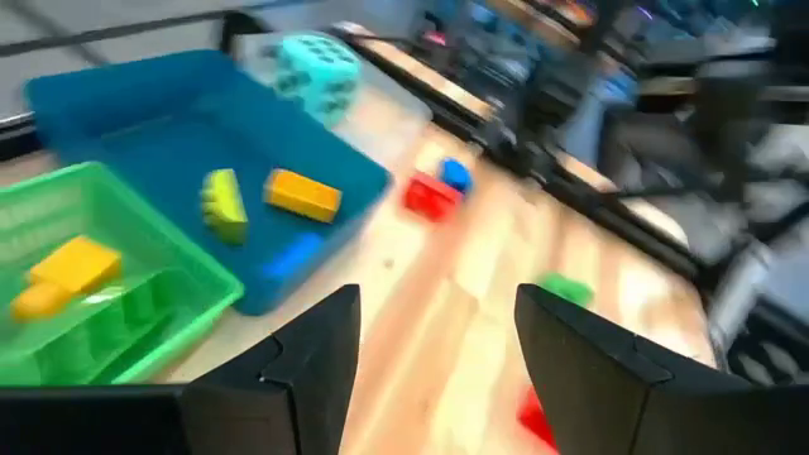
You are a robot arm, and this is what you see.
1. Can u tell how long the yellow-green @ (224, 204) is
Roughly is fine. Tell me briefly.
7 cm.
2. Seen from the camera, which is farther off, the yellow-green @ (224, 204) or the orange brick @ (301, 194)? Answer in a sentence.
The orange brick is deeper.
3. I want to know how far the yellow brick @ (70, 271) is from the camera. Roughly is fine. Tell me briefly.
Depth: 26 cm.
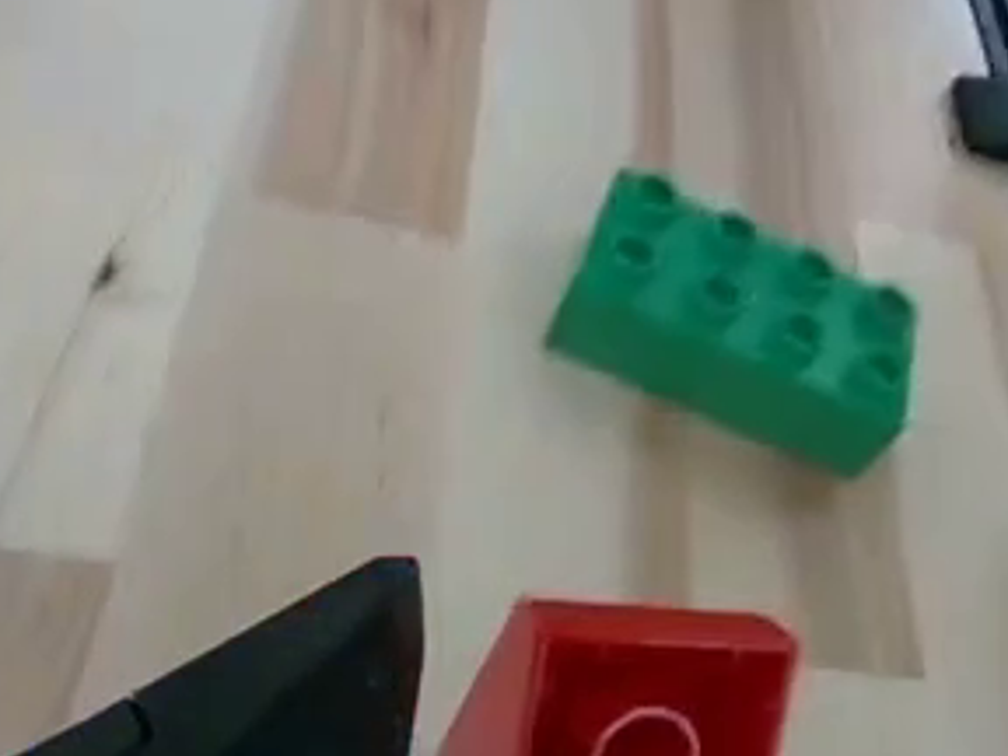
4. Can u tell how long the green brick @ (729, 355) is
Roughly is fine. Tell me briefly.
6 cm.
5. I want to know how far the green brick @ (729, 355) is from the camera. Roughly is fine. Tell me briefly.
Depth: 20 cm.
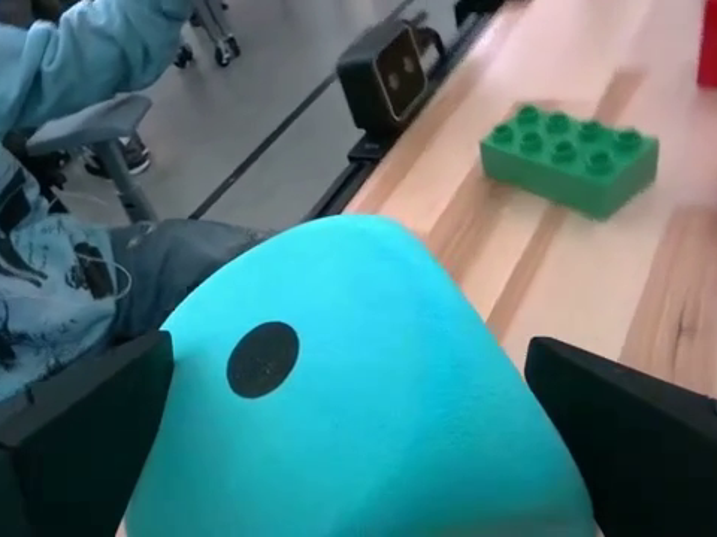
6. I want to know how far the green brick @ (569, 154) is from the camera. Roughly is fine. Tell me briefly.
Depth: 20 cm.
